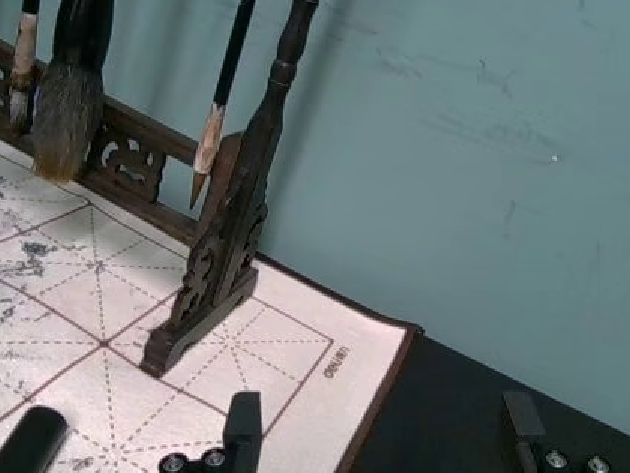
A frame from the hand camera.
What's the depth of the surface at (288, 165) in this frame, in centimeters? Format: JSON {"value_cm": 40.7}
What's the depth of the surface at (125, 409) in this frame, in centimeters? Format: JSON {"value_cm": 28.1}
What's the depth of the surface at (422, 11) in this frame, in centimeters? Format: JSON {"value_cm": 34.4}
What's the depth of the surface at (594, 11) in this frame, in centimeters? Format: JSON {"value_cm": 31.2}
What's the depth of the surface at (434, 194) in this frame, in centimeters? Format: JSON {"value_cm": 37.9}
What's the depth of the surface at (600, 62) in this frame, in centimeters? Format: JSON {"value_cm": 31.9}
